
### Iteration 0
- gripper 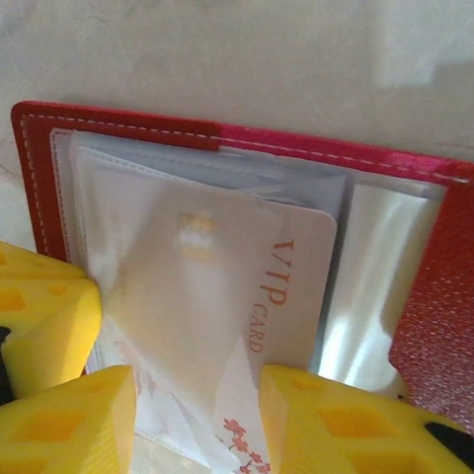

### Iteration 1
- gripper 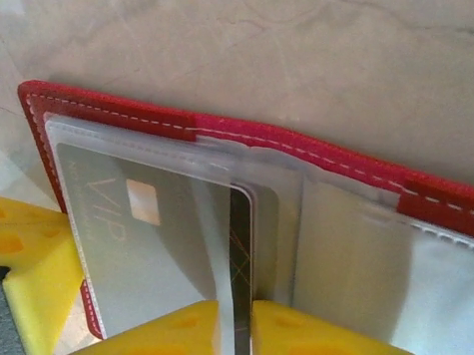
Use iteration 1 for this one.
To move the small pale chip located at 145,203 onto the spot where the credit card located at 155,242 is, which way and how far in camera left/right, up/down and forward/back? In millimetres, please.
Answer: right 1 mm, down 10 mm and forward 5 mm

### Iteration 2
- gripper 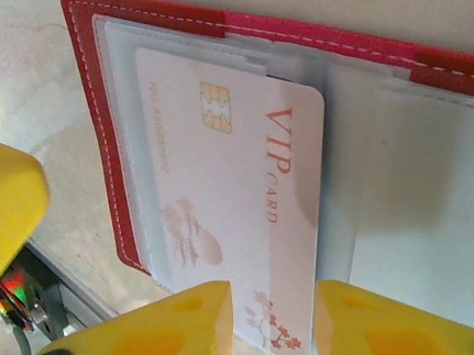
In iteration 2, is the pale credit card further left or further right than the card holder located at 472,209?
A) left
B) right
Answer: A)
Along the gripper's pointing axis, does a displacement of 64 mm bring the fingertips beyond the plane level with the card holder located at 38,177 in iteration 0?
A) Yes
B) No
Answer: A)
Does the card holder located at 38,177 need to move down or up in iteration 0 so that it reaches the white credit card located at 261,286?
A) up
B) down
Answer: B)
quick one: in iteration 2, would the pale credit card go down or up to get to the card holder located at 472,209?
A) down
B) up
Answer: A)
